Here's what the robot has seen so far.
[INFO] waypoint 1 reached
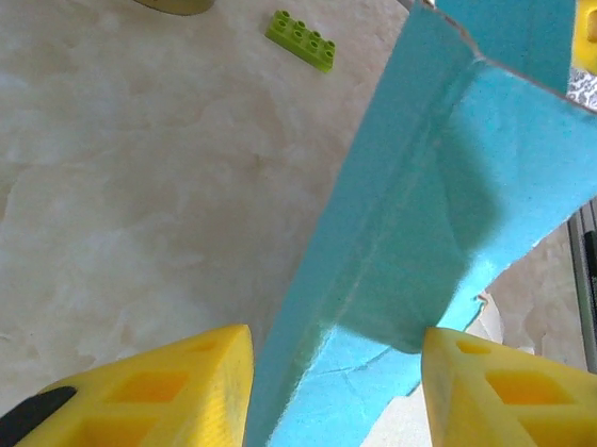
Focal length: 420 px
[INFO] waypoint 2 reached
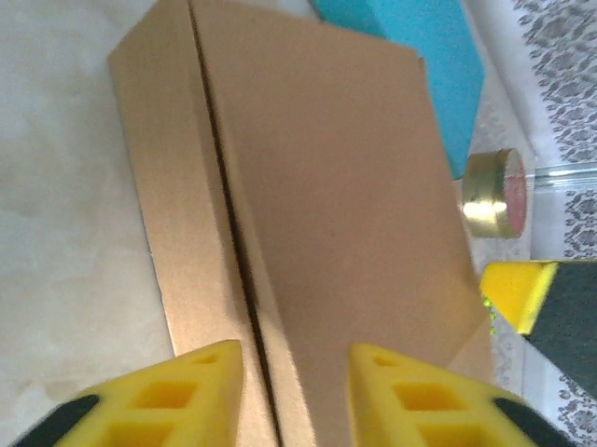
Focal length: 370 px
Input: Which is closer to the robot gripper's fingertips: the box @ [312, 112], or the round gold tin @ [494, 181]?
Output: the box
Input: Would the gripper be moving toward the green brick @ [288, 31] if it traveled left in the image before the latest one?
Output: yes
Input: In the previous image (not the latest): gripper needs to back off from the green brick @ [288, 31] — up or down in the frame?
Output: down
